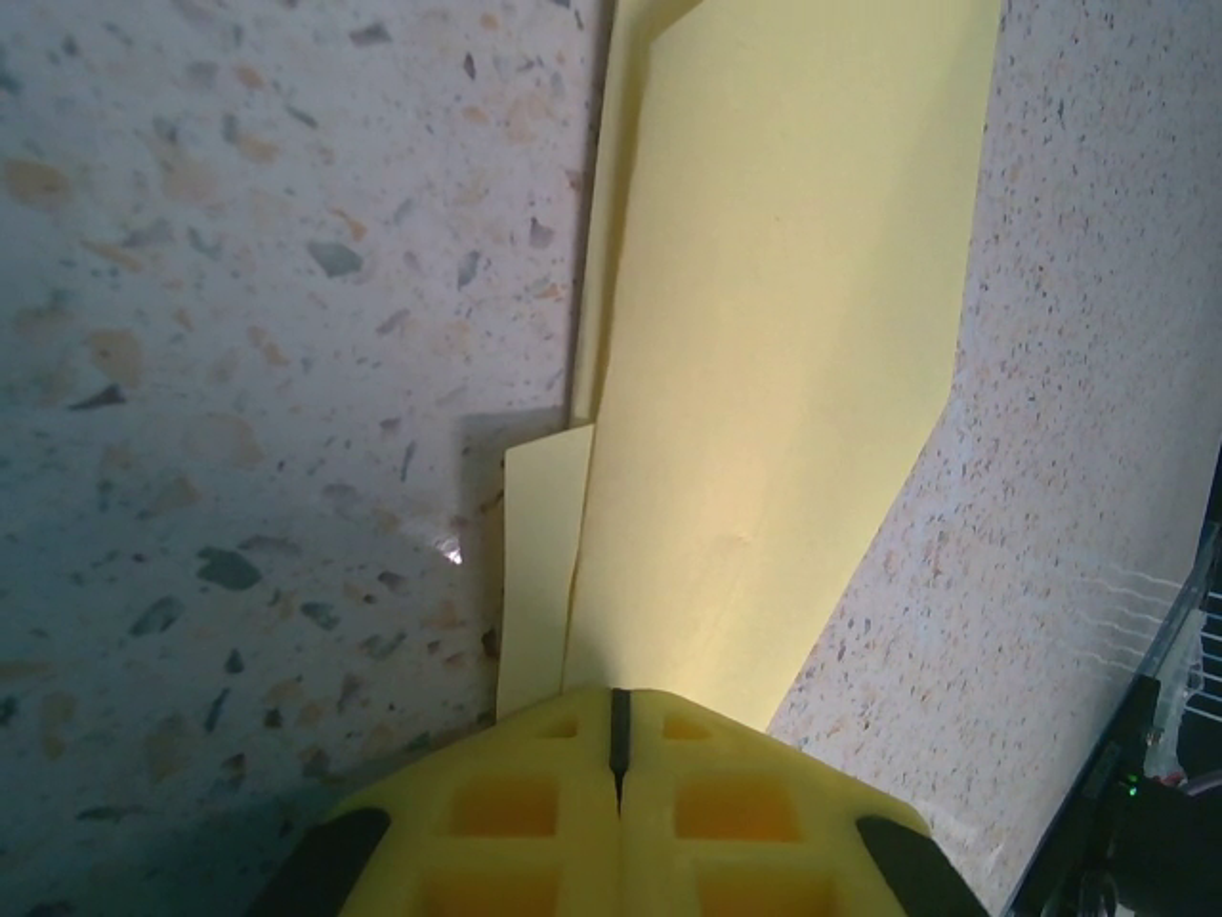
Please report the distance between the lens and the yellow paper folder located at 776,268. 3.9 inches
